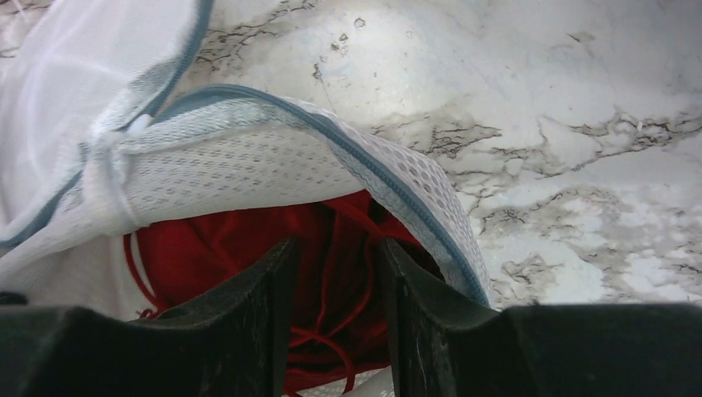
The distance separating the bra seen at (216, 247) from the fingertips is 2.6 in.
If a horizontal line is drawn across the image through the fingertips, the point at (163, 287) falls below it.
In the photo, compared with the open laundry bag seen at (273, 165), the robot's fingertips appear lower.
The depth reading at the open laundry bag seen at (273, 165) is 4.3 in.
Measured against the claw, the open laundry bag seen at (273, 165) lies left.
